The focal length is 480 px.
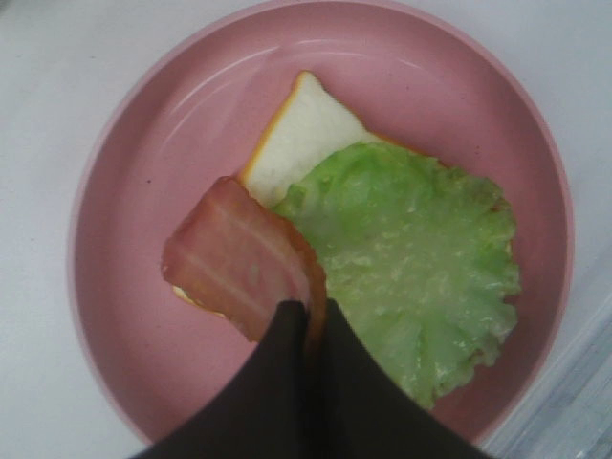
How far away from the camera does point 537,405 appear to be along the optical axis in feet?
0.795

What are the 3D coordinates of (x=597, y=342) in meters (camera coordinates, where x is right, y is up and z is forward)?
(0.146, -0.065, 0.243)

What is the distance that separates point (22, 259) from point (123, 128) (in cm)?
8.1

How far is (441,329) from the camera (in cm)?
20.4

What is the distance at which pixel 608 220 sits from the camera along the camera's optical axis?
239mm

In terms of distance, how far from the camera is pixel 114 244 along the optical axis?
0.665 feet

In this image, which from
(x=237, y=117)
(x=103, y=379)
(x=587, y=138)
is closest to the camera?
(x=103, y=379)

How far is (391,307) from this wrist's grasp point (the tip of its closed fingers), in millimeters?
85

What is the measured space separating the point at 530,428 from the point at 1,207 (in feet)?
0.893

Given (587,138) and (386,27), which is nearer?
(386,27)

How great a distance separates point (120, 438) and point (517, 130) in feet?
0.744

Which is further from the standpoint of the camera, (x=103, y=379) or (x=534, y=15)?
(x=534, y=15)

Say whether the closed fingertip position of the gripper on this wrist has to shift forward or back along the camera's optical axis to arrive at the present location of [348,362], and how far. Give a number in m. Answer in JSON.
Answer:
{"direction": "back", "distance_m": 0.033}

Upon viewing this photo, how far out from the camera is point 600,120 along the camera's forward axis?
23.5cm

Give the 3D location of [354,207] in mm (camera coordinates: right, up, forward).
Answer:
(20, 2, 196)

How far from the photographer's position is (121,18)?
0.696 ft

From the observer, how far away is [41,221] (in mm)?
215

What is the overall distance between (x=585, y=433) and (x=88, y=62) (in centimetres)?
30.0

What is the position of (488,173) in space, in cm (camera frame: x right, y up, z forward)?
(8.6, 1.8, 22.6)

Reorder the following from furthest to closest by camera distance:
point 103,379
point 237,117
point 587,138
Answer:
point 587,138
point 237,117
point 103,379

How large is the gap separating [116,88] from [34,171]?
51 mm

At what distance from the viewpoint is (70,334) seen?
219 millimetres

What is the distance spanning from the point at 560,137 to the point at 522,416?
0.140m

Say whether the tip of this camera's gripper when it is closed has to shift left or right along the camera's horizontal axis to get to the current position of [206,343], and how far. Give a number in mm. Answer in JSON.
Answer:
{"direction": "left", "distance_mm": 46}

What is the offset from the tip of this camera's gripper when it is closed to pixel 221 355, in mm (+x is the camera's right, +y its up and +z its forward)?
(-39, -34, 98)

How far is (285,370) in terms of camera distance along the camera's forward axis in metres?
0.085
